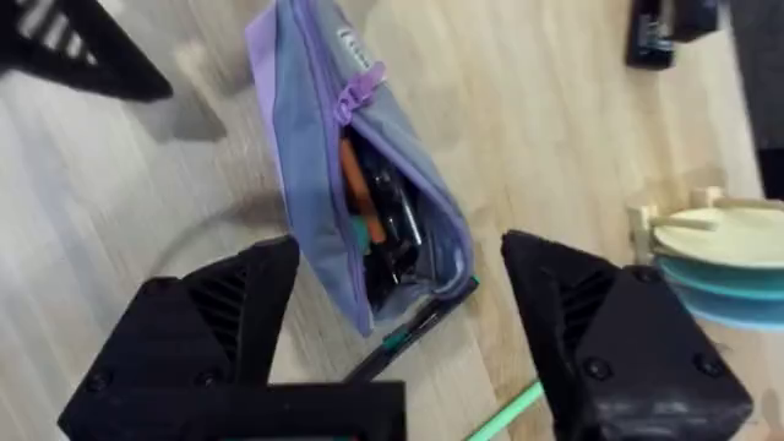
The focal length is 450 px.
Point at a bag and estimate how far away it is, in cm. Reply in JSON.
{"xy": [327, 103], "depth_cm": 23.8}
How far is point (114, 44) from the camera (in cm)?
17.9
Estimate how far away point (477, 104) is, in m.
0.356
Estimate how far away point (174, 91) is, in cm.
30.7
